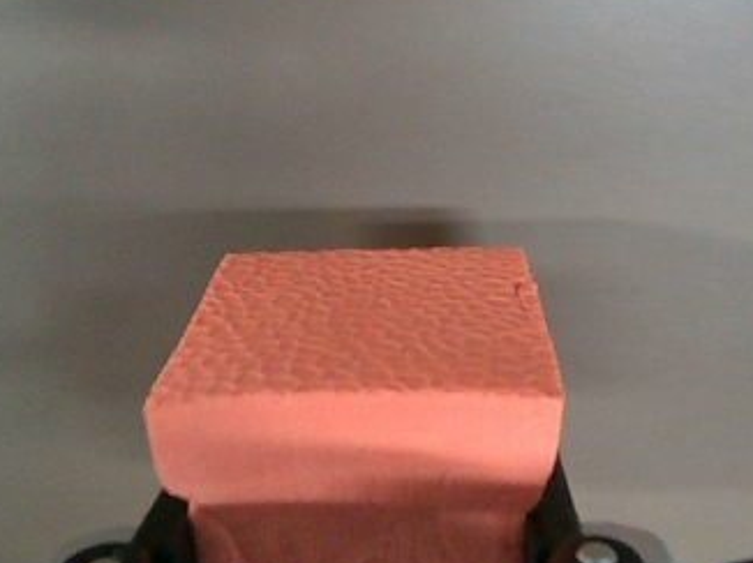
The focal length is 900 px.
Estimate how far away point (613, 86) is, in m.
0.204
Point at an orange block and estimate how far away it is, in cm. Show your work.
Location: (352, 411)
Opposite edges: (160, 477), (546, 477)
Size in pixels = 546 - 160 = 386 px
Actual size ~ 5.6 cm
Depth = focal length * actual size / size in pixels = 900 * 5.6 / 386 = 13.1 cm
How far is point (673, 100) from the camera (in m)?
0.205
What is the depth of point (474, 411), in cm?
12.5
